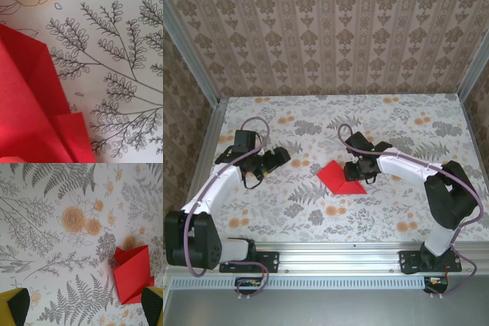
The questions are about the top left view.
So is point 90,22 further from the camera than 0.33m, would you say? No.
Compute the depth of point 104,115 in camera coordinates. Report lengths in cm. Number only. 14.0
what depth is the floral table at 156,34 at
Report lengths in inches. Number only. 5.3
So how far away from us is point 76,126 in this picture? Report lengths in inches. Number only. 4.7
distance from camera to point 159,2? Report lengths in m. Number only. 0.132
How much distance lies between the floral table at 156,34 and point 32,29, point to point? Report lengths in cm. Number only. 6.7
